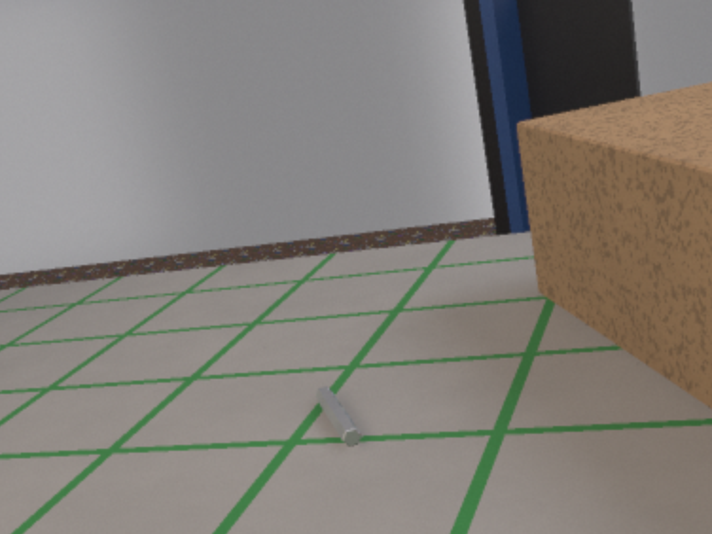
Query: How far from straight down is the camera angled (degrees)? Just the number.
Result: 77
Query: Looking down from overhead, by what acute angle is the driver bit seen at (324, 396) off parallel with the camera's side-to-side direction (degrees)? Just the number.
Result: 77
